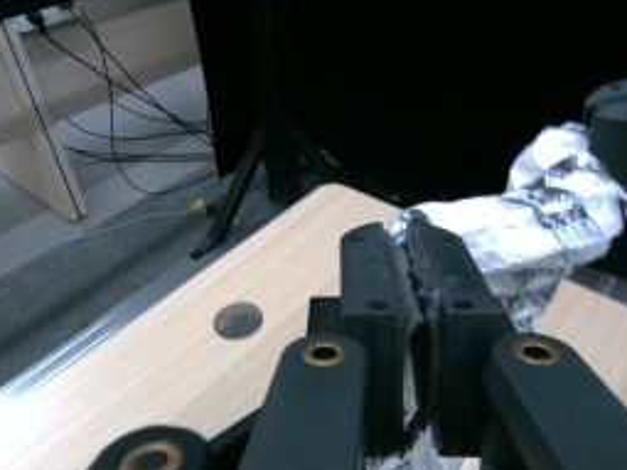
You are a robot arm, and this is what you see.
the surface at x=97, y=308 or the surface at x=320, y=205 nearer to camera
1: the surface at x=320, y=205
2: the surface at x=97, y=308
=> 1
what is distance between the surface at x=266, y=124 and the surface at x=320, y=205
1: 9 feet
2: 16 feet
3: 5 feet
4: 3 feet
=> 4
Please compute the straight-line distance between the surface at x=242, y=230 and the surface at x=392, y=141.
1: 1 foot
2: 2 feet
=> 2
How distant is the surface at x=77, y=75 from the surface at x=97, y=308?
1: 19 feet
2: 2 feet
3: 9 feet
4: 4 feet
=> 2
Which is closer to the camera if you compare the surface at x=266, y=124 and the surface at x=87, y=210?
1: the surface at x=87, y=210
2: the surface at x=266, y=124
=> 2
